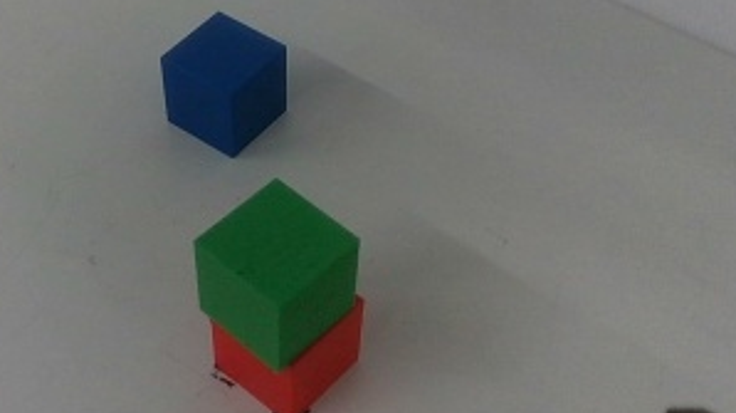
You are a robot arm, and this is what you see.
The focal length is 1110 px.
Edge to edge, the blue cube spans 0.073 metres.
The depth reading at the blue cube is 0.587 metres.
